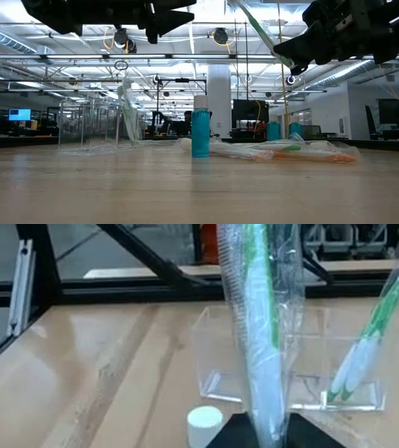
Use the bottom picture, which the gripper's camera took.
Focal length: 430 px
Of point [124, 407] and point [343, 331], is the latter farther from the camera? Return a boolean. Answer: true
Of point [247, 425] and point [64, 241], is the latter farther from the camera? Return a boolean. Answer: true
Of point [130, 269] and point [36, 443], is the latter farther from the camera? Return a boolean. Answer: false
